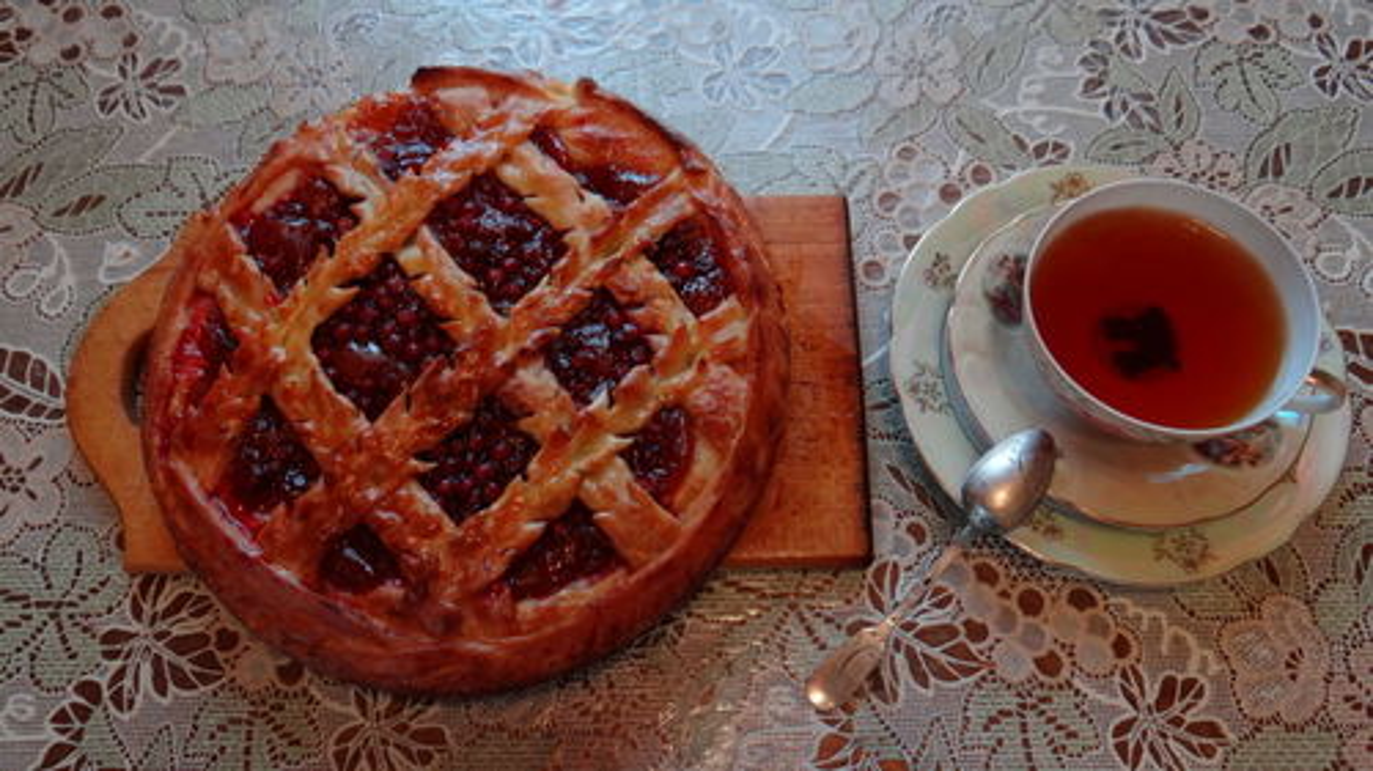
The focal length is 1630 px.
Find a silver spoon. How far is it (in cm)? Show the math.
Location: (987, 511)
Edges: (816, 706), (1047, 432)
Apparent size = sqrt((1047 - 816)**2 + (706 - 432)**2) = 358 px
Actual size ~ 13.1 cm
Distance = focal length * actual size / apparent size = 1630 * 13.1 / 358 = 59.6 cm
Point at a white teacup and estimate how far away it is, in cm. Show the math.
Location: (1272, 264)
Edges: (1039, 237), (1344, 385)
Apparent size = sqrt((1344 - 1039)**2 + (385 - 237)**2) = 339 px
Actual size ~ 12.3 cm
Distance = focal length * actual size / apparent size = 1630 * 12.3 / 339 = 59.1 cm
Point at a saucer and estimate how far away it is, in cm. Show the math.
Location: (1061, 525)
Edges: (907, 267), (1253, 558)
Apparent size = sqrt((1253 - 907)**2 + (558 - 267)**2) = 452 px
Actual size ~ 17.1 cm
Distance = focal length * actual size / apparent size = 1630 * 17.1 / 452 = 61.7 cm
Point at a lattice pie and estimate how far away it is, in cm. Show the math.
Location: (468, 382)
Edges: (182, 552), (742, 212)
Apparent size = sqrt((742 - 182)**2 + (552 - 212)**2) = 655 px
Actual size ~ 24.1 cm
Distance = focal length * actual size / apparent size = 1630 * 24.1 / 655 = 60.0 cm
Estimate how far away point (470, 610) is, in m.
0.570
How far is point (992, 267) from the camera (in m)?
0.627
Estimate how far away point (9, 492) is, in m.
0.657
